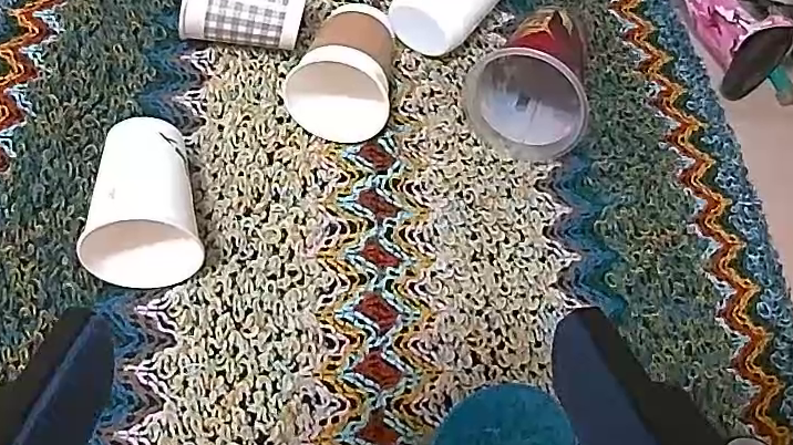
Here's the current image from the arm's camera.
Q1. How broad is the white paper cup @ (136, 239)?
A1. 5.7 centimetres

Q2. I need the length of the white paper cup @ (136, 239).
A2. 9.7 centimetres

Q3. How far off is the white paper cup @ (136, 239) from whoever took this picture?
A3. 36.5 centimetres

